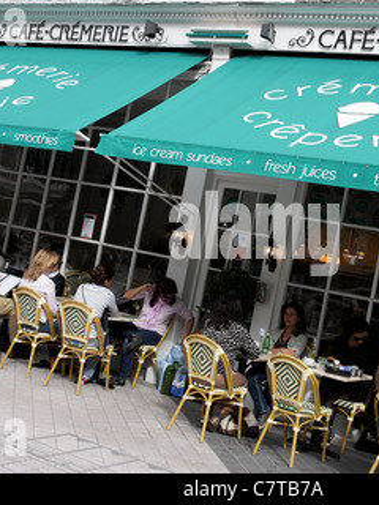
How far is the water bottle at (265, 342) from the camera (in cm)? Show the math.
Edge pixels: (264, 328), (264, 353)
Real size ≈ 27.9 cm
Size in the image = 353 − 328 = 25 px
Focal length ≈ 730 px
Depth = focal length × real size / size in the image = 730 × 27.9 / 25 = 814.7 cm
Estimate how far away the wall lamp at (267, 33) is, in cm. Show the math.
Edge pixels: (270, 22), (270, 44)
Real size ≈ 26.6 cm
Size in the image = 44 − 22 = 22 px
Depth = focal length × real size / size in the image = 730 × 26.6 / 22 = 882.6 cm
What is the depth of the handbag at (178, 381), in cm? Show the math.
Edge pixels: (183, 366), (175, 397)
Real size ≈ 38.0 cm
Size in the image = √((183 − 175)² + (397 − 366)²) = 32 px
Depth = focal length × real size / size in the image = 730 × 38.0 / 32 = 866.9 cm
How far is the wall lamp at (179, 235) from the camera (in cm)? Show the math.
Edge pixels: (180, 222), (181, 247)
Real size ≈ 33.4 cm
Size in the image = √((181 − 180)² + (247 − 222)²) = 25 px
Depth = focal length × real size / size in the image = 730 × 33.4 / 25 = 975.3 cm
